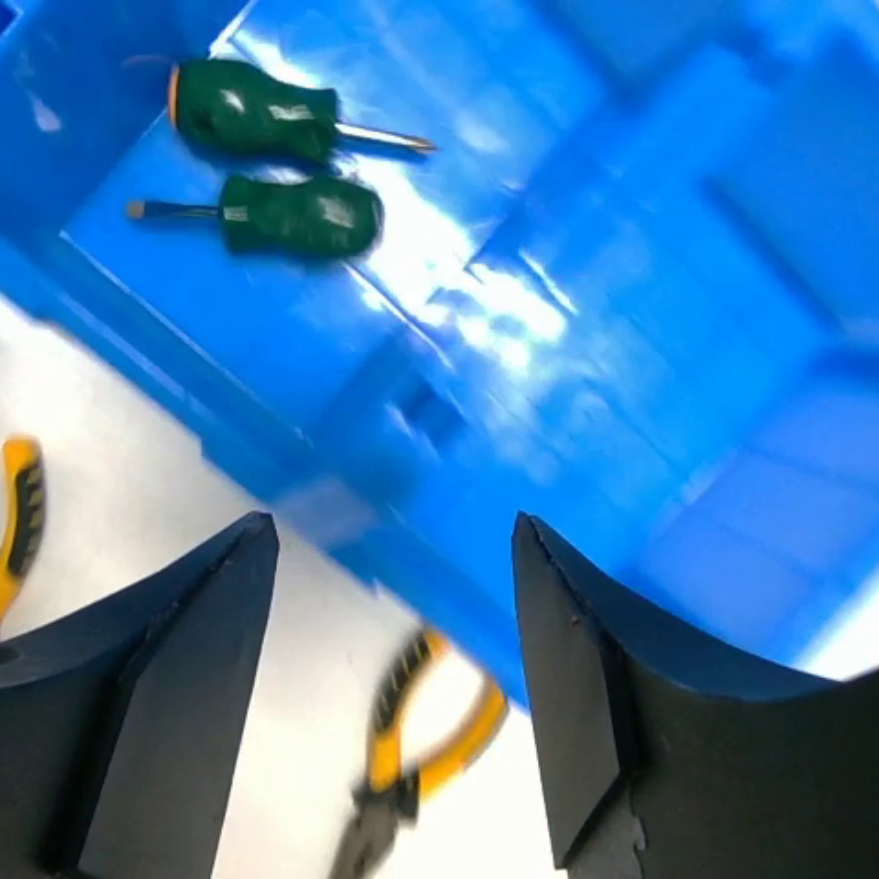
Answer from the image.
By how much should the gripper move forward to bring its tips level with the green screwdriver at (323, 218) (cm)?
The green screwdriver at (323, 218) is 15.3 centimeters ahead.
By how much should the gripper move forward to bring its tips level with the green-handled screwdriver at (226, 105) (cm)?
The green-handled screwdriver at (226, 105) is 17.3 centimeters ahead.
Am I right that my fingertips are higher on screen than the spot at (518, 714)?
Yes.
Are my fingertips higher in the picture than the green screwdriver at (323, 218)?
No.
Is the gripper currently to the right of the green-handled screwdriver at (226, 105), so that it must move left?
Yes
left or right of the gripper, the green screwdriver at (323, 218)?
Left!
